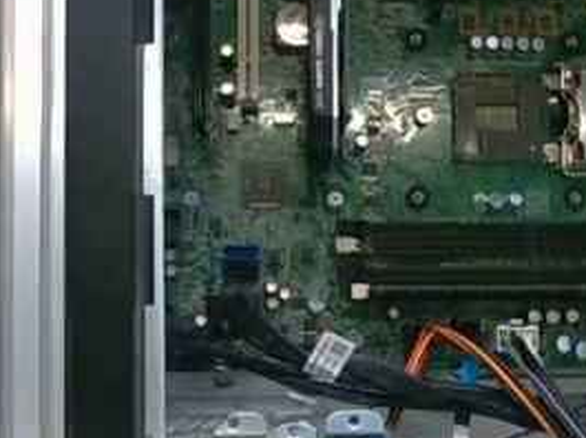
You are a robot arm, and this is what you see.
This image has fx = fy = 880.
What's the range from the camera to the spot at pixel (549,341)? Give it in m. From where the picture was taken, the spot at pixel (549,341) is about 0.398m away.
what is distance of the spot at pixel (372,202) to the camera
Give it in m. The estimated depth of the spot at pixel (372,202) from the camera is 0.411m.
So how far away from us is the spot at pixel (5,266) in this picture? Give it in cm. Relative to the camera, the spot at pixel (5,266) sits at a depth of 42.2cm.
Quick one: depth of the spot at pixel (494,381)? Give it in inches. The spot at pixel (494,381) appears at a camera distance of 14.4in.
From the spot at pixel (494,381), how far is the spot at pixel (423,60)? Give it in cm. Taking depth into account, the spot at pixel (494,381) and the spot at pixel (423,60) are 15.6cm apart.
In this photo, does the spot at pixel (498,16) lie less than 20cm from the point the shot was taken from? No.
